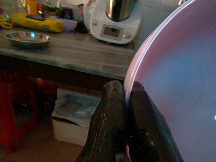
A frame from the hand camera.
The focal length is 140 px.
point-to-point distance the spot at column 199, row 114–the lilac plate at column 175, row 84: 42 mm
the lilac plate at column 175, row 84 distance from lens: 117 mm
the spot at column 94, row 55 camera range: 564 mm
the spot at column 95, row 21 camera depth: 786 mm
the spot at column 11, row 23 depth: 724 mm
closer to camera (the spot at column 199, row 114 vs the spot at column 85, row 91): The spot at column 199, row 114
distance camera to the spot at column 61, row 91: 1032 mm
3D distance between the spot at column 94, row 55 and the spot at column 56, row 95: 659 mm
